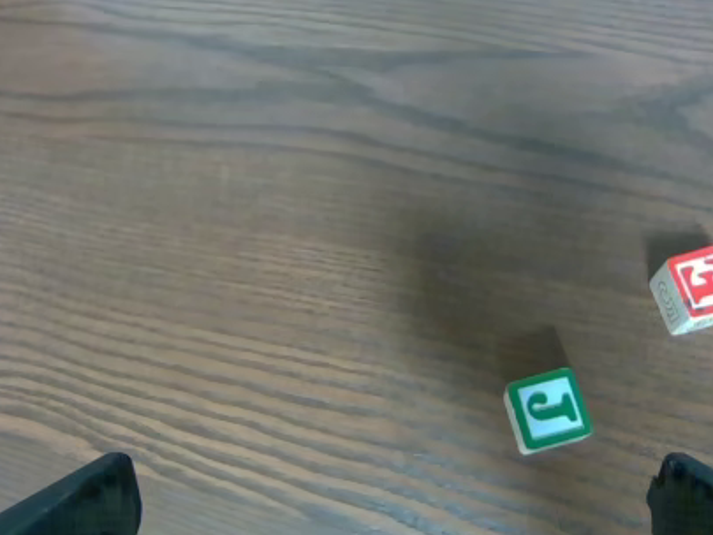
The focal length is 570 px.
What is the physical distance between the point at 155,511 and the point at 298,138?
22.3cm

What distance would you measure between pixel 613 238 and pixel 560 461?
0.12 metres

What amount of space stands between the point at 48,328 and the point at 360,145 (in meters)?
0.21

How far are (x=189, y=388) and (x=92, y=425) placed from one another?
0.187 feet

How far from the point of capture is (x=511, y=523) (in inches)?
10.03

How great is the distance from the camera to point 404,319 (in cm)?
30.1

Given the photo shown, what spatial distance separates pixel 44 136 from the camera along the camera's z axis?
0.40m

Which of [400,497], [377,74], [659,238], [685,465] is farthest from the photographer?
[377,74]

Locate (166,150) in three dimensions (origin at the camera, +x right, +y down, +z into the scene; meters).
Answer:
(-0.120, -0.074, 0.373)

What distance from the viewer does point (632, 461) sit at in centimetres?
25.4

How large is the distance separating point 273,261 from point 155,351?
8.2 cm

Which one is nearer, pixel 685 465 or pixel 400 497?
pixel 685 465

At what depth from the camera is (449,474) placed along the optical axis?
10.55 inches

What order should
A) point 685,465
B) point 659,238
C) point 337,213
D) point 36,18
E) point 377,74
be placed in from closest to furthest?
point 685,465
point 659,238
point 337,213
point 377,74
point 36,18

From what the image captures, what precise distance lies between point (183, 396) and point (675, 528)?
26.9 cm

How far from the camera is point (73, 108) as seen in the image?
402mm

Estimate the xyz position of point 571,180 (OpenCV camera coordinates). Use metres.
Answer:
(0.119, -0.048, 0.310)

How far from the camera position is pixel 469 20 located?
0.36 metres

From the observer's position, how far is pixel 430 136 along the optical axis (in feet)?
1.11

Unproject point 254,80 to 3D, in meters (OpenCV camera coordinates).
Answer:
(-0.066, -0.122, 0.380)

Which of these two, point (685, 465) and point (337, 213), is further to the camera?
point (337, 213)

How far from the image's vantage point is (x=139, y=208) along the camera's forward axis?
14.19 inches
